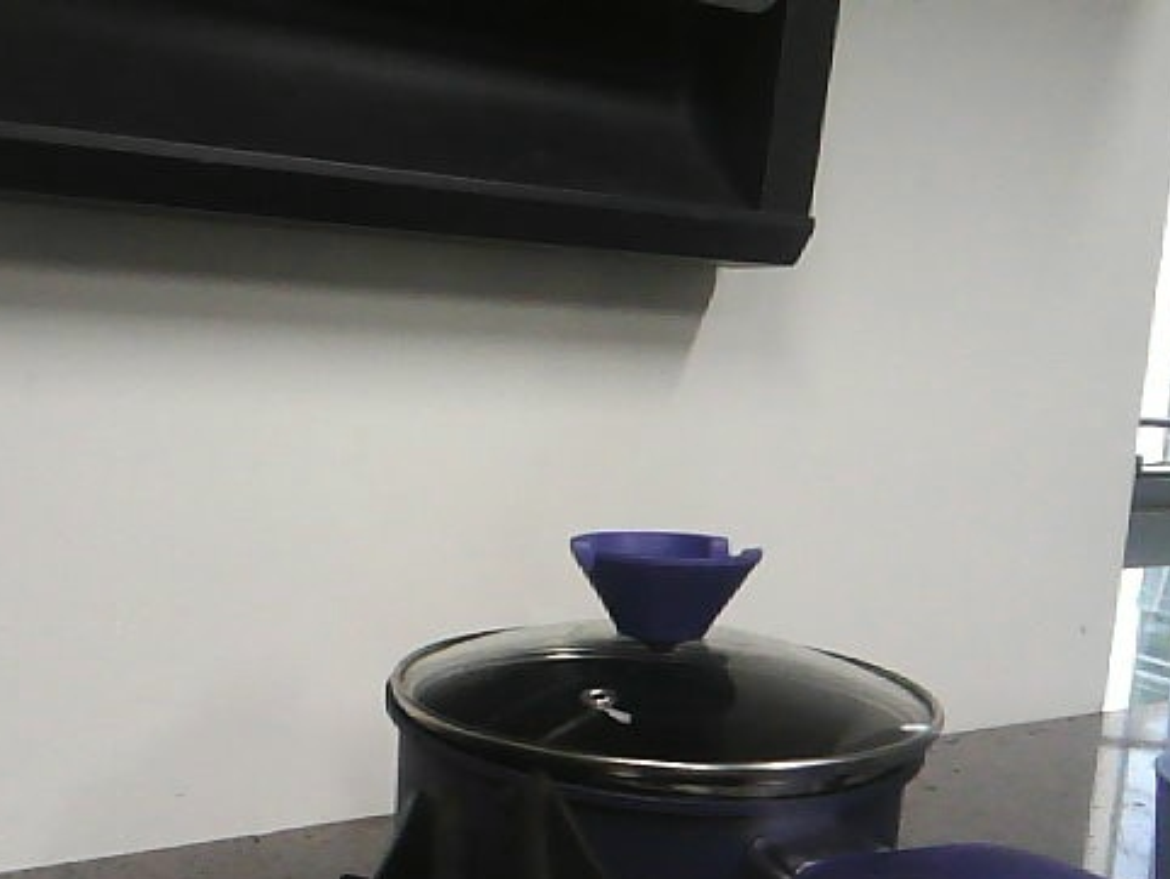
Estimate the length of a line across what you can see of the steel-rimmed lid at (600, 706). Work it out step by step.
Real size ≈ 16.1 cm
Opposite edges: (391, 695), (941, 725)
Size in the image = √((941 - 391)² + (725 - 695)²) = 551 px
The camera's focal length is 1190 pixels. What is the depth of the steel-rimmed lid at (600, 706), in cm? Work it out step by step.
Depth = focal length × real size / size in the image = 1190 × 16.1 / 551 = 34.8 cm
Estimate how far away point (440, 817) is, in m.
0.100
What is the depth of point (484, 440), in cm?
65.1
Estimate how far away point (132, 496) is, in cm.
56.9
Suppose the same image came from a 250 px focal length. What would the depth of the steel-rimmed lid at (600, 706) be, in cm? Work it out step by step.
Depth = focal length × real size / size in the image = 250 × 16.1 / 551 = 7.3 cm
